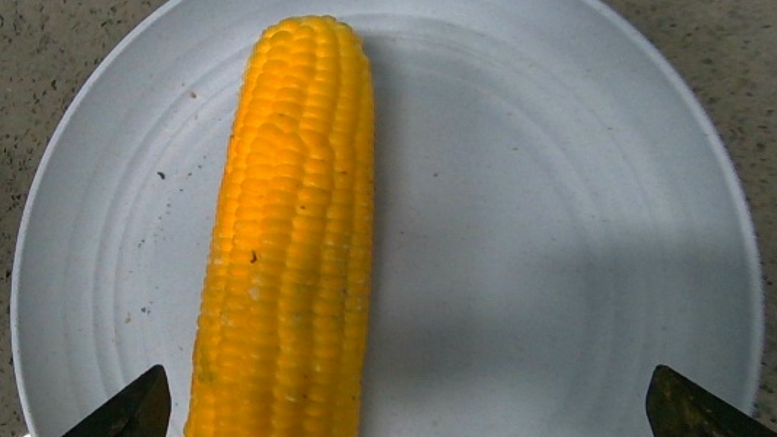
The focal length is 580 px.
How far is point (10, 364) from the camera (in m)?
0.220
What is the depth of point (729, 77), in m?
0.185
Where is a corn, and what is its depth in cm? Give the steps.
Pixel: (280, 345)
Edges: (204, 284), (369, 303)
Apparent size = √((369 − 204)² + (303 − 284)²) = 166 px
Actual size ≈ 4.6 cm
Distance from the camera = focal length × actual size ÷ apparent size = 580 × 4.6 ÷ 166 = 16.1 cm
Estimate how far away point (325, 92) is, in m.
0.160
